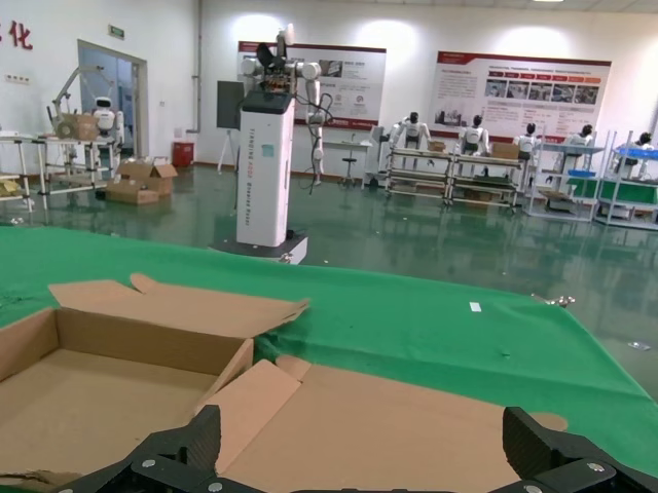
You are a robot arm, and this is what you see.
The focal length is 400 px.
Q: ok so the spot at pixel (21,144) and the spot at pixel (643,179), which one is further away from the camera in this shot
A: My answer is the spot at pixel (643,179).
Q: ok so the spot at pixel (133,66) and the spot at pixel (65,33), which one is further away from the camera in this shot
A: My answer is the spot at pixel (133,66).
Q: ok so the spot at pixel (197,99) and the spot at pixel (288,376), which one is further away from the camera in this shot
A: My answer is the spot at pixel (197,99).
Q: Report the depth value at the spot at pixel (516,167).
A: Estimated at 5.64 m.
